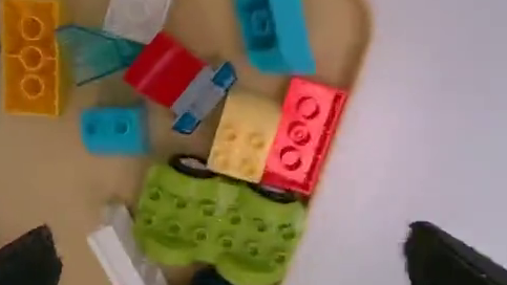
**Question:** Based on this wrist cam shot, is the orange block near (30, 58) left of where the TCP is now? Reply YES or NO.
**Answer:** YES

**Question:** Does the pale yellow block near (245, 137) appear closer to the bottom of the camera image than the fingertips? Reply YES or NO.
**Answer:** NO

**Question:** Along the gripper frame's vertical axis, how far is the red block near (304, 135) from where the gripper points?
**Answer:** down: 5.4 centimetres

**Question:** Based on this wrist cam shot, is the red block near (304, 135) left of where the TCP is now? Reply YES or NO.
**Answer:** NO

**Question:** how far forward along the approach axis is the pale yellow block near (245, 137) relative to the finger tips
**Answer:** 13.3 centimetres

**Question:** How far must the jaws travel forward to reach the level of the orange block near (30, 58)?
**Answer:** 14.7 centimetres

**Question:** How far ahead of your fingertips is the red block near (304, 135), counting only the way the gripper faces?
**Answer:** 13.8 centimetres

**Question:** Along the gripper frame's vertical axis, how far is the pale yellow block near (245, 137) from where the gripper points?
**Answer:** down: 5.2 centimetres

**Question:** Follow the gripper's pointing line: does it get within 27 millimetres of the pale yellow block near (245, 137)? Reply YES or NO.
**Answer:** NO

